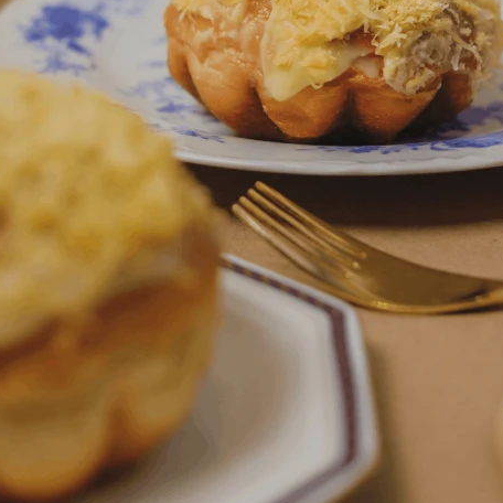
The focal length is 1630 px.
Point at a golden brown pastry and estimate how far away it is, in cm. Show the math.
Position in the image: (330, 20)
Edges: (168, 13), (502, 27)
Apparent span = √((502 - 168)² + (27 - 13)²) = 334 px
True span ≈ 8.5 cm
Distance = focal length · true span / apparent span = 1630 · 8.5 / 334 = 41.5 cm
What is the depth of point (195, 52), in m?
0.426
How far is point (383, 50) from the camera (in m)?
0.399
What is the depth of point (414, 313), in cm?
33.6
